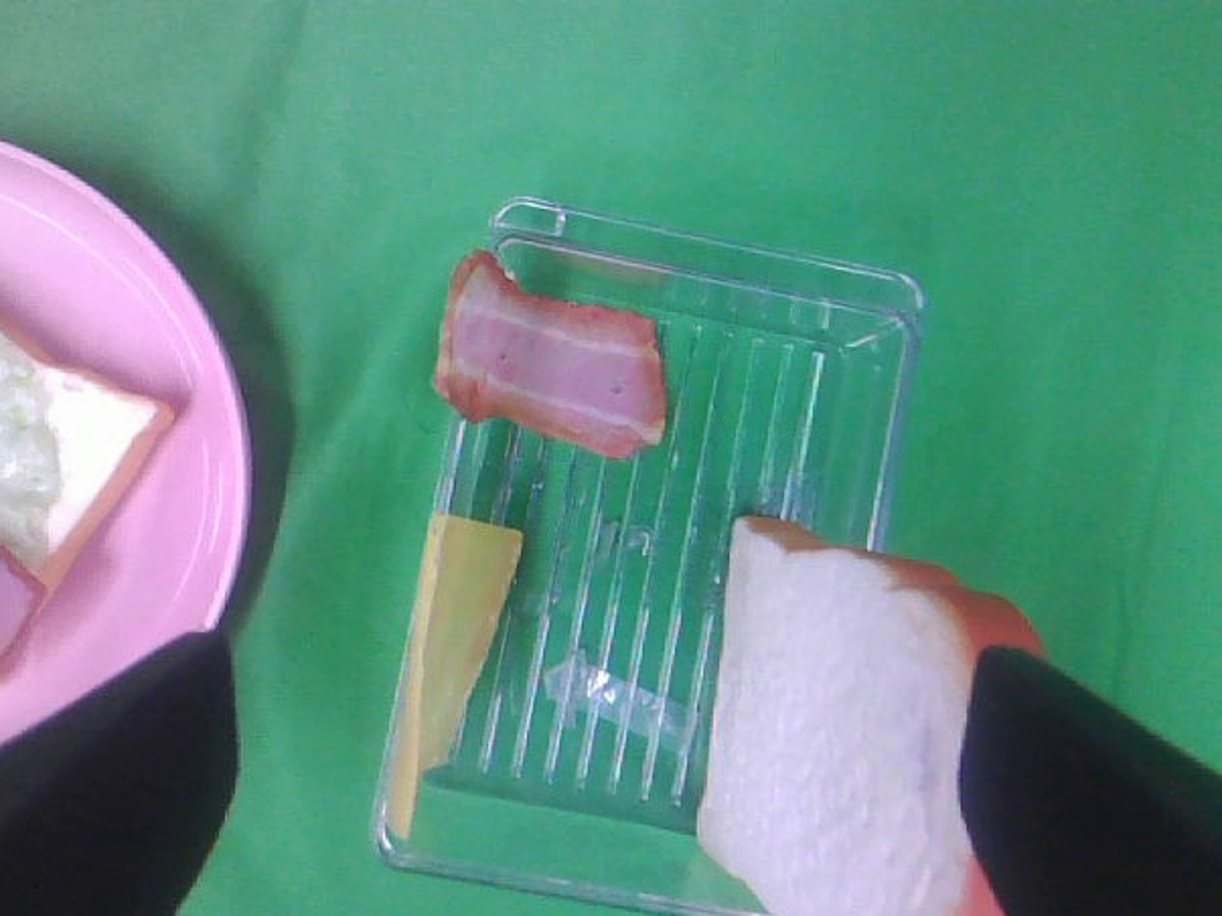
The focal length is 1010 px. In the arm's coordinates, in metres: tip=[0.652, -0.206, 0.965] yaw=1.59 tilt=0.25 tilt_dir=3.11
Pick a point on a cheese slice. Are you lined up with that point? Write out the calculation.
Cheese slice: pixel (469, 562)
Where the gripper would land: (584, 466)
Error right in the image ≈ -0.037 m
Error up in the image ≈ -0.028 m
Image right, in the arm's axes = (cos(yaw), sin(yaw)) = (cos(1.59), sin(1.59)) = (-0.019, 1.000)
Image up, in the arm's axes = (-sin(yaw), cos(yaw)) = (-1.000, -0.019)
Move = error right · image right + error up · image up = -0.037 · (-0.019, 1.000) + (-0.028) · (-1.000, -0.019) = (0.029, -0.036) m
Goal = tip + move = (0.652, -0.206) + (0.029, -0.036) = (0.681, -0.242) m
Distance to move = √(0.029² + (-0.036)²) = 0.046 m
Lined up (within 0.02 m)? 0.046 ≥ 0.02, so no
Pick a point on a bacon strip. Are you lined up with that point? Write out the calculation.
Bacon strip: pixel (572, 369)
Where the gripper would land: (584, 466)
Error right in the image ≈ -0.004 m
Error up in the image ≈ 0.032 m
Image right, in the arm's axes = (cos(yaw), sin(yaw)) = (cos(1.59), sin(1.59)) = (-0.019, 1.000)
Image up, in the arm's axes = (-sin(yaw), cos(yaw)) = (-1.000, -0.019)
Move = error right · image right + error up · image up = -0.004 · (-0.019, 1.000) + 0.032 · (-1.000, -0.019) = (-0.032, -0.005) m
Goal = tip + move = (0.652, -0.206) + (-0.032, -0.005) = (0.620, -0.211) m
Distance to move = √((-0.032)² + (-0.005)²) = 0.032 m
Lined up (within 0.02 m)? 0.032 ≥ 0.02, so no
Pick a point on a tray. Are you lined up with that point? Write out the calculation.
Tray: pixel (572, 781)
Where the gripper would land: (584, 466)
Error right in the image ≈ -0.003 m
Error up in the image ≈ -0.106 m
Image right, in the arm's axes = (cos(yaw), sin(yaw)) = (cos(1.59), sin(1.59)) = (-0.019, 1.000)
Image up, in the arm's axes = (-sin(yaw), cos(yaw)) = (-1.000, -0.019)
Move = error right · image right + error up · image up = -0.003 · (-0.019, 1.000) + (-0.106) · (-1.000, -0.019) = (0.106, -0.001) m
Goal = tip + move = (0.652, -0.206) + (0.106, -0.001) = (0.758, -0.207) m
Distance to move = √(0.106² + (-0.001)²) = 0.106 m
Lined up (within 0.02 m)? 0.106 ≥ 0.02, so no
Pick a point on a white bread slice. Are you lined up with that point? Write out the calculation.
White bread slice: pixel (57, 440)
Where the gripper would land: (584, 466)
Error right in the image ≈ -0.162 m
Error up in the image ≈ 0.009 m
Image right, in the arm's axes = (cos(yaw), sin(yaw)) = (cos(1.59), sin(1.59)) = (-0.019, 1.000)
Image up, in the arm's axes = (-sin(yaw), cos(yaw)) = (-1.000, -0.019)
Move = error right · image right + error up · image up = -0.162 · (-0.019, 1.000) + 0.009 · (-1.000, -0.019) = (-0.006, -0.162) m
Goal = tip + move = (0.652, -0.206) + (-0.006, -0.162) = (0.646, -0.368) m
Distance to move = √((-0.006)² + (-0.162)²) = 0.162 m
Lined up (within 0.02 m)? 0.162 ≥ 0.02, so no
